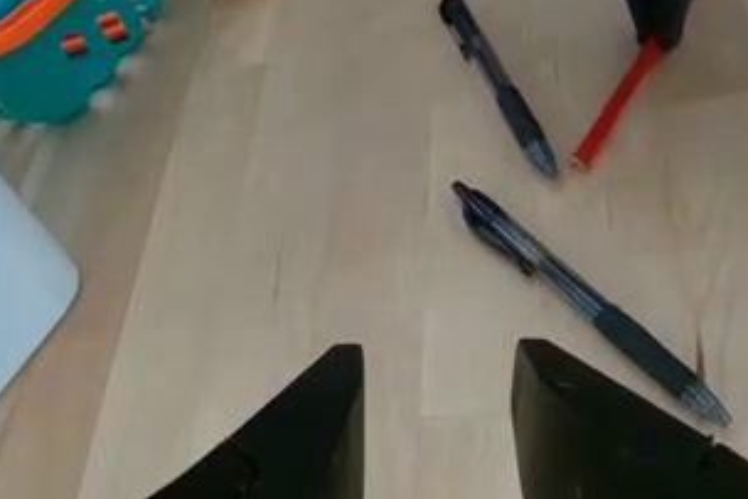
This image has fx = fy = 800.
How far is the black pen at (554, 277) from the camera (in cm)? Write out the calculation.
Real size ≈ 13.4 cm
Edge pixels: (458, 196), (729, 424)
Size in the image = √((729 − 458)² + (424 − 196)²) = 354 px
Depth = focal length × real size ÷ size in the image = 800 × 13.4 ÷ 354 = 30.3 cm
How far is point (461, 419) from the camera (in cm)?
28.7
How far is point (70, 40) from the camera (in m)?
0.431
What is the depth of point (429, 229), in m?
0.339
